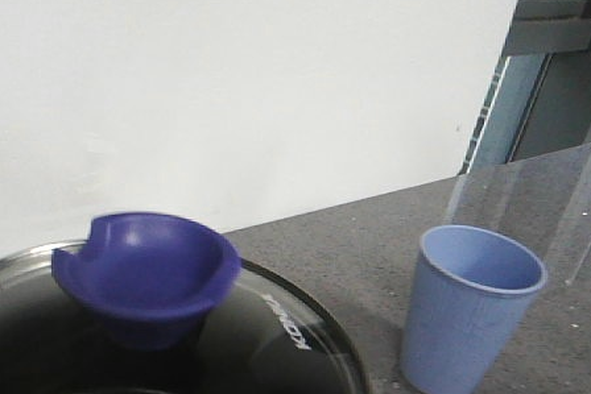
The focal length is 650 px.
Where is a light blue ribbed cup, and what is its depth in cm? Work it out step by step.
Position in the image: (443, 332)
Opposite edges: (406, 378), (499, 235)
Apparent span = √((499 − 406)² + (378 − 235)²) = 171 px
Physical span ≈ 12.1 cm
Distance from the camera = focal length × physical span / apparent span = 650 × 12.1 / 171 = 46.0 cm
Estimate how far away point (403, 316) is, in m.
0.55
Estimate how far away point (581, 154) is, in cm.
94.6
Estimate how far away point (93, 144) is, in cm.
47.7
